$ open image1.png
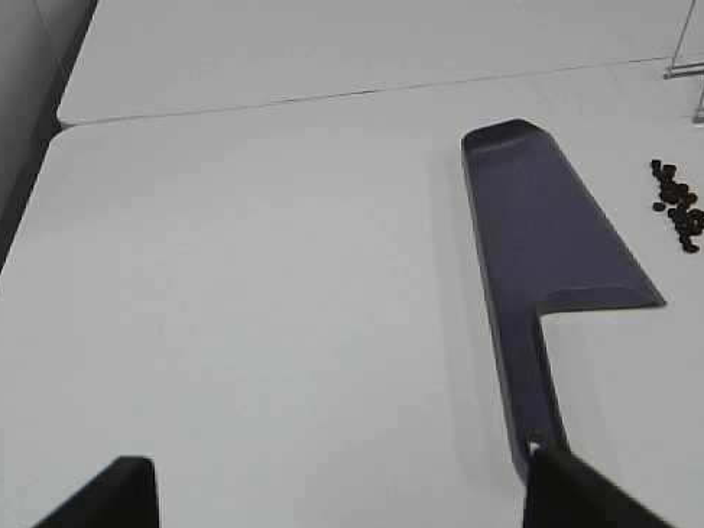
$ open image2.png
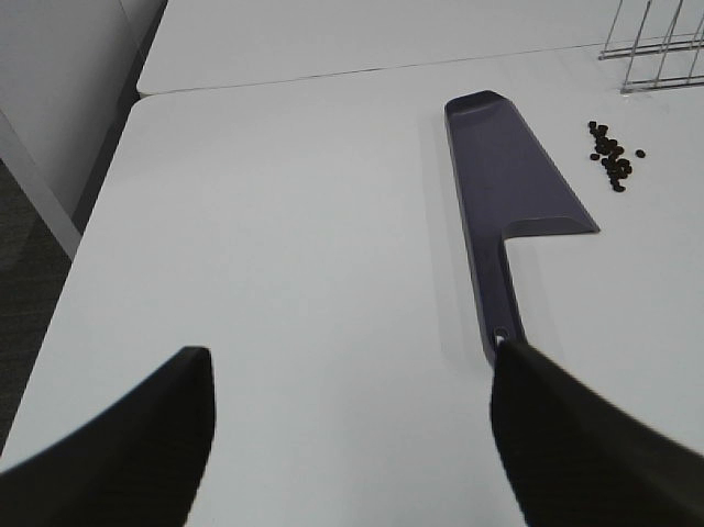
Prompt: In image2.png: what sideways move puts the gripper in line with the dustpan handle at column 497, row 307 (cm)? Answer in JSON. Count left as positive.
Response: {"left_cm": -12.2}

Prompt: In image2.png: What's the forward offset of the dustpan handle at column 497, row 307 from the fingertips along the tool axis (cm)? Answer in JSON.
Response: {"estimate_cm": 28.3}

